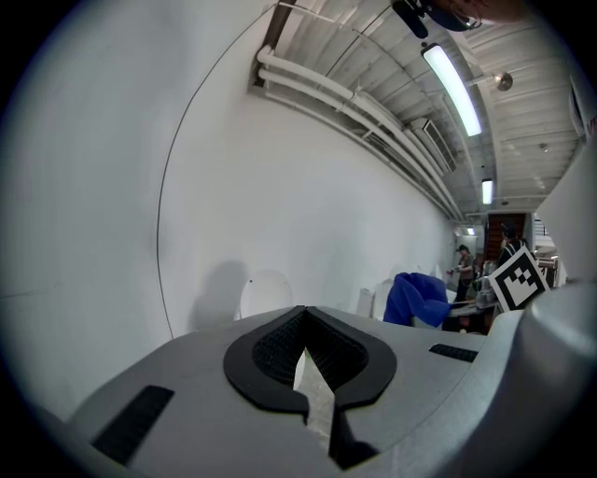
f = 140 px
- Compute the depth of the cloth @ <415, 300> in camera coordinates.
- 0.139 meters
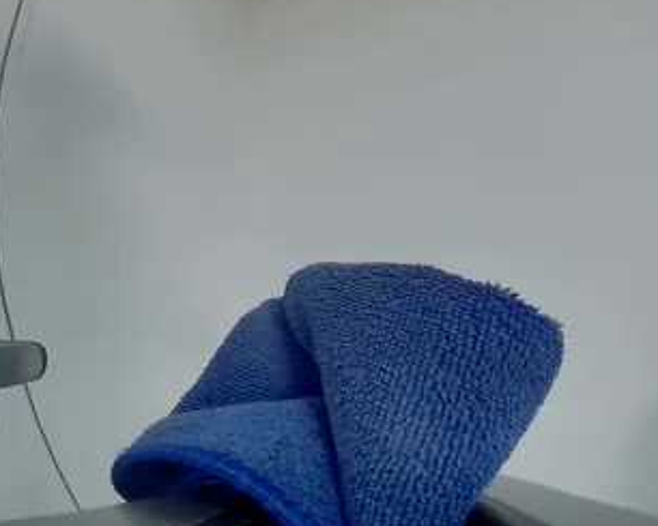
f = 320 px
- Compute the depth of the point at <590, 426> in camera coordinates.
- 0.670 meters
